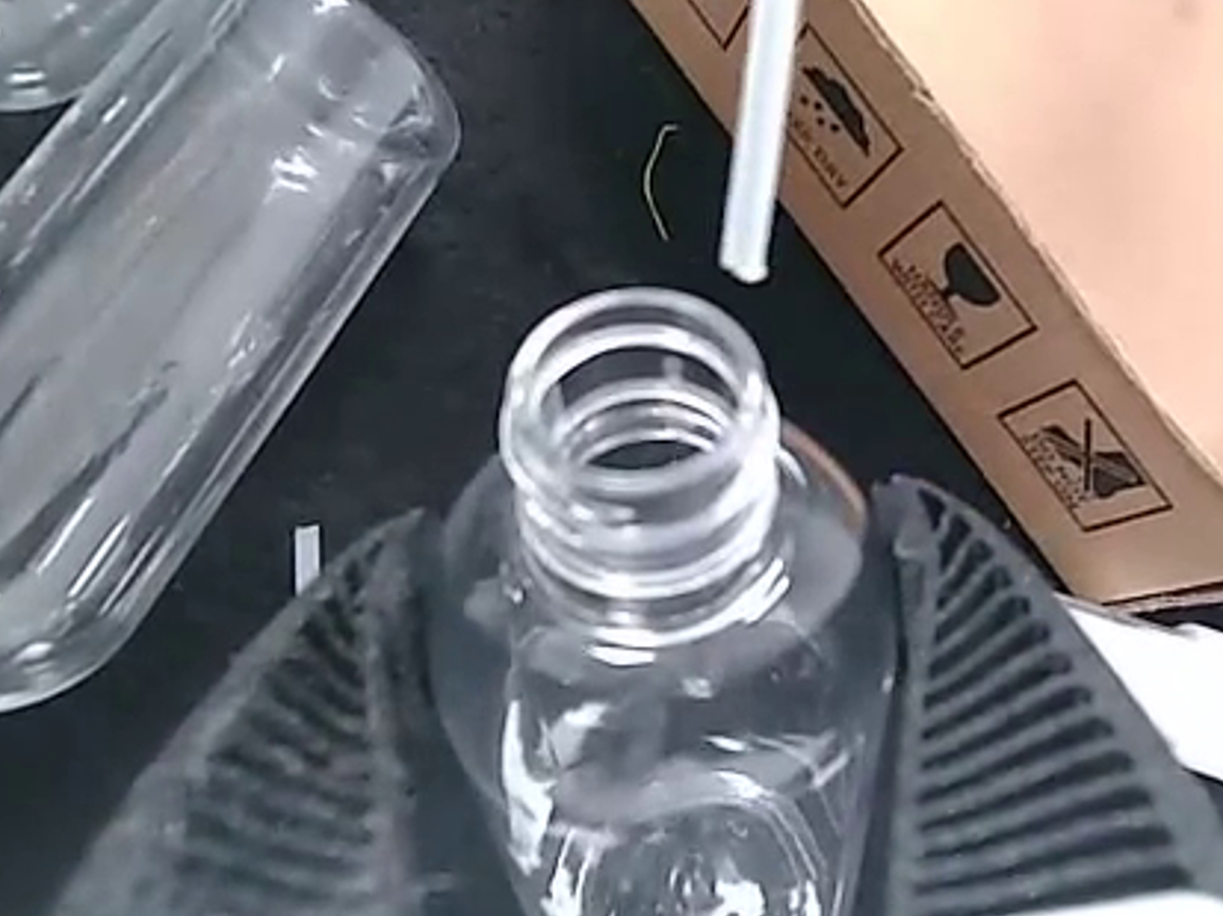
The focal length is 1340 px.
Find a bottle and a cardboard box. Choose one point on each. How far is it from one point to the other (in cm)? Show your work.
Bottle: at (666, 621), depth ≈ 10.9 cm
Cardboard box: at (1215, 190), depth ≈ 25.5 cm
Difference across the image ≈ 11.1 cm
Depth difference = 25.5 - 10.9 = 14.6 cm
Total distance = √(difference across the image² + depth difference²) = √(11.1² + 14.6²) = 18.3 cm
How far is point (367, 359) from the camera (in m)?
0.200
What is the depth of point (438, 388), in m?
0.202
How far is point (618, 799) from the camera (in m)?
0.115
